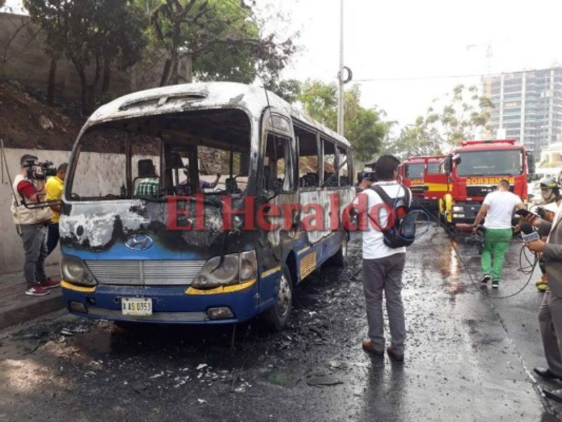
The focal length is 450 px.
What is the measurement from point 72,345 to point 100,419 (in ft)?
5.65

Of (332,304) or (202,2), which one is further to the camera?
(202,2)

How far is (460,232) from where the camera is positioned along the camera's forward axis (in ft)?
39.5

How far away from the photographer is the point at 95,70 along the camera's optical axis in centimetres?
1224

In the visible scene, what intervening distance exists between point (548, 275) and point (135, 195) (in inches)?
142

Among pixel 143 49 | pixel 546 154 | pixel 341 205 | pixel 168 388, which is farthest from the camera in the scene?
pixel 546 154

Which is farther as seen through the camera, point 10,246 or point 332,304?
point 10,246

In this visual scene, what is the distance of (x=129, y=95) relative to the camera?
4832 millimetres

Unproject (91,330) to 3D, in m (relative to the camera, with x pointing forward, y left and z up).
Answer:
(5.04, 2.13, -1.34)

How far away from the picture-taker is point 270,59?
1446cm

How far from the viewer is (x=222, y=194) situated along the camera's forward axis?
4.32m

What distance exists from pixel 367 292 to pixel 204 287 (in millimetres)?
1544

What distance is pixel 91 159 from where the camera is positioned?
6125 millimetres

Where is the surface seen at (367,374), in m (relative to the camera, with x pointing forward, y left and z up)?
(3.83, -0.74, -1.40)

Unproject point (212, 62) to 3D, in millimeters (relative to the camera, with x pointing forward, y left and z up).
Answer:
(17203, 2641, 5705)

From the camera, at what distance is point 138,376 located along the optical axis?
12.5ft

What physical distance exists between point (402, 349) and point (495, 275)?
352cm

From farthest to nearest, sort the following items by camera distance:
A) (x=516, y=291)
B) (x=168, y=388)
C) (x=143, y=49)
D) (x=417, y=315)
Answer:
(x=143, y=49), (x=516, y=291), (x=417, y=315), (x=168, y=388)

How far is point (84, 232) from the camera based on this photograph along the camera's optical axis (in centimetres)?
413

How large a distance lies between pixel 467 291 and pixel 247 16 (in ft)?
38.2

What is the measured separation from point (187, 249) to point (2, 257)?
4.88 m

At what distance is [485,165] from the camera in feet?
40.2
